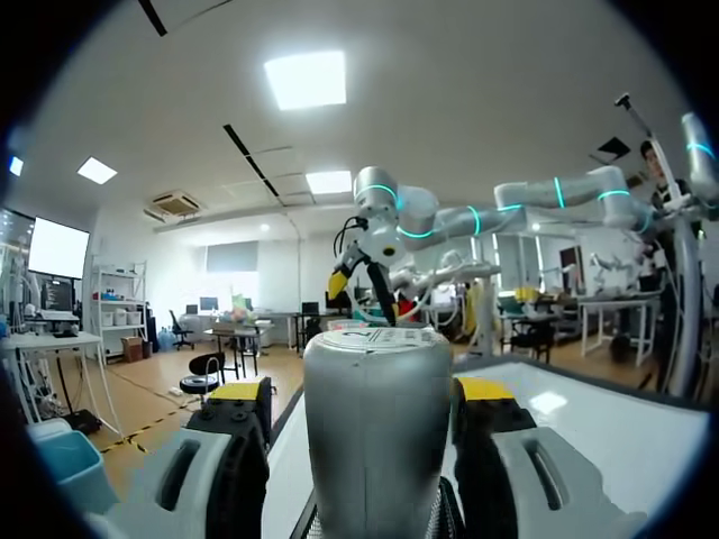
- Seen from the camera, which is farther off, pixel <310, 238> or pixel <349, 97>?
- Pixel <310, 238>.
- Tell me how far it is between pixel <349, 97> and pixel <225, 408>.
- 2.23 m.
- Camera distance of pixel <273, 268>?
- 4.59 m.
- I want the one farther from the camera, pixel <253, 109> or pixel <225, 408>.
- Pixel <253, 109>.
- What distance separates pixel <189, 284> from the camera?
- 4.32 m.
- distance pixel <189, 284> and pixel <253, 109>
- 4.39 m.
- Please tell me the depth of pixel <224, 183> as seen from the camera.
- 2.74 m.
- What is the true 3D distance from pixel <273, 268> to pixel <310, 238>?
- 0.98 m.
